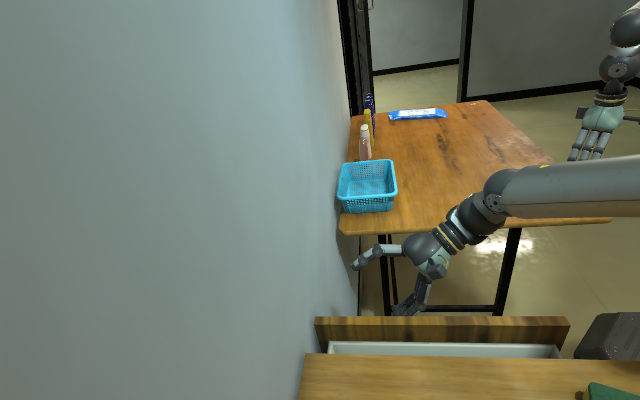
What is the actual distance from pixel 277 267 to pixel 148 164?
0.837 feet

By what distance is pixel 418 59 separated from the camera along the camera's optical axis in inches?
220.45

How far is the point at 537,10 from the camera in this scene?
10.360ft

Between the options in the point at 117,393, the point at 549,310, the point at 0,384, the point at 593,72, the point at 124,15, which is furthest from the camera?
the point at 593,72

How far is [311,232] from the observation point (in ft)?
2.084

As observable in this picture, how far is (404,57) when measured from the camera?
18.404 ft

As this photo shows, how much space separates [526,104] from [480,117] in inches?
103.48

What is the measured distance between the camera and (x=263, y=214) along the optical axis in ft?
1.263

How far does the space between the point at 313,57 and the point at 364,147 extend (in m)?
0.417

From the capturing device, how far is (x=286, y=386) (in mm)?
422

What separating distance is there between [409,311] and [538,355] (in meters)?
0.224

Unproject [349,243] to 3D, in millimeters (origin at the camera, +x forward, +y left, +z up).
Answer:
(1317, -125, -184)

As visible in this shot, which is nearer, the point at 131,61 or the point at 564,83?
the point at 131,61

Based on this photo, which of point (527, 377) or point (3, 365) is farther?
point (527, 377)

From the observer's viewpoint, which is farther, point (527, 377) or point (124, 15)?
point (527, 377)

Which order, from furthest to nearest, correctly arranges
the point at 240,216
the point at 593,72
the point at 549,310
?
the point at 593,72, the point at 549,310, the point at 240,216

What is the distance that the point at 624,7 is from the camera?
3.061 meters

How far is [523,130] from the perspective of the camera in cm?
292.6

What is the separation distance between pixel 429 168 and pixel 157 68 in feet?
3.411

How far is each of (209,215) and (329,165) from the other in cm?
69.0

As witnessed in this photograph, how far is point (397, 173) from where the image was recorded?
3.705ft

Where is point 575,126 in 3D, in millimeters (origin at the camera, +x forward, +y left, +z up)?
(2821, -2314, 666)

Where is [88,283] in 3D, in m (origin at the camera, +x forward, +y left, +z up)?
(0.153, 0.114, -0.041)
